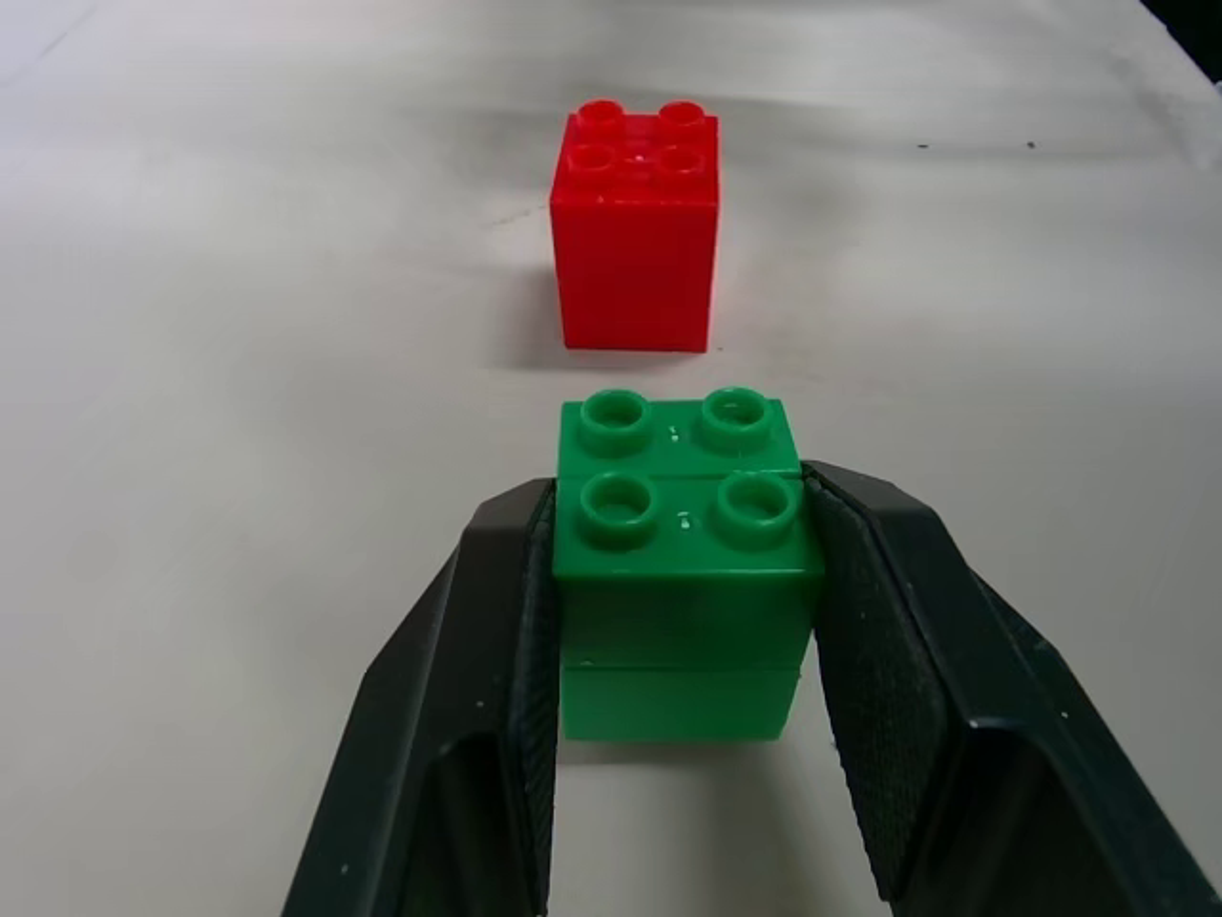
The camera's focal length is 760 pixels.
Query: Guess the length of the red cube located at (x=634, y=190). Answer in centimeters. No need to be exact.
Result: 5 centimeters
